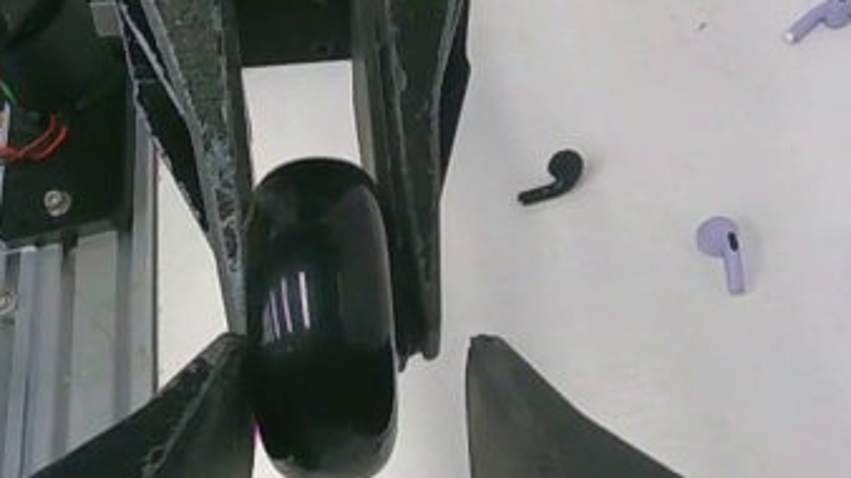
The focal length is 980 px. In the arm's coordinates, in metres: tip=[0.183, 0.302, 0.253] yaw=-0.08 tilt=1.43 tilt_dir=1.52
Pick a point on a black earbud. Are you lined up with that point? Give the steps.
Black earbud: at (565, 167)
Spot straight below the gripper: (362, 354)
Offset right in the picture ≈ 0.033 m
Offset up in the picture ≈ 0.183 m
Picture right, in the arm's axes = (cos(yaw), sin(yaw)) = (cos(-0.08), sin(-0.08)) = (0.997, -0.080)
Picture up, in the arm's axes = (-sin(yaw), cos(yaw)) = (0.080, 0.997)
Move = offset right × picture right + offset up × picture up = 0.033 × (0.997, -0.080) + 0.183 × (0.080, 0.997) = (0.048, 0.180) m
New position = tip + move = (0.183, 0.302) + (0.048, 0.180) = (0.231, 0.482) m
Distance to move = √(0.048² + 0.180²) = 0.186 m
Lined up (within 0.02 m)? 0.186 ≥ 0.02, so no
